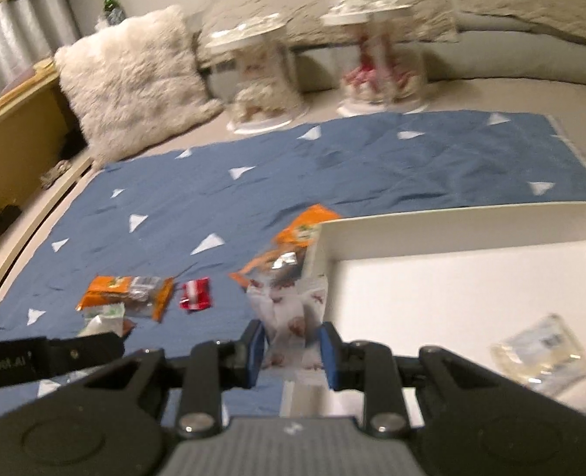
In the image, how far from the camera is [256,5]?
0.713m

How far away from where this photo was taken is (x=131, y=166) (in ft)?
2.104

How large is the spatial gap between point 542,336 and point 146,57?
2.891 ft

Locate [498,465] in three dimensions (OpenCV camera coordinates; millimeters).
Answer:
(36, 38, 37)

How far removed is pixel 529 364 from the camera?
185mm

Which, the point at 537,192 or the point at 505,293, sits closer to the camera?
the point at 505,293

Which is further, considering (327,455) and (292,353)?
(292,353)

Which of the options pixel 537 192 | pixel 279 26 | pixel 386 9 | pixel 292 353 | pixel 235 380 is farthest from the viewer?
pixel 279 26

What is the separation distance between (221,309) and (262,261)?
6.6cm

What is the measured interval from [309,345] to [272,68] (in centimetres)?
63.8

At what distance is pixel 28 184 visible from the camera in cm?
73.8

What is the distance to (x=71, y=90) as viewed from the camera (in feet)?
2.001

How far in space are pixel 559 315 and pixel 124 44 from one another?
3.065 feet

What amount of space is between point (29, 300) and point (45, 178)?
0.454 metres

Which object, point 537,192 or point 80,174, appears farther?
point 80,174

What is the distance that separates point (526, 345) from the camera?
19.7 centimetres

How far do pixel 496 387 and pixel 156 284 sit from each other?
0.357 meters

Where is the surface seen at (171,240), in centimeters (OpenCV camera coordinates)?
(-17.2, 0.2, 43.5)

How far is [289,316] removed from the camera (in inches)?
5.29

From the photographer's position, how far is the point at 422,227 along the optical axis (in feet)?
0.940

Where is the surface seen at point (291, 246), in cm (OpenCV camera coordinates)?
(-0.1, 0.8, 33.3)

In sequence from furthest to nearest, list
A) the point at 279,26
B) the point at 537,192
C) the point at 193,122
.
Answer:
the point at 193,122 → the point at 279,26 → the point at 537,192

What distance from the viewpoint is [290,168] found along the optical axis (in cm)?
47.9
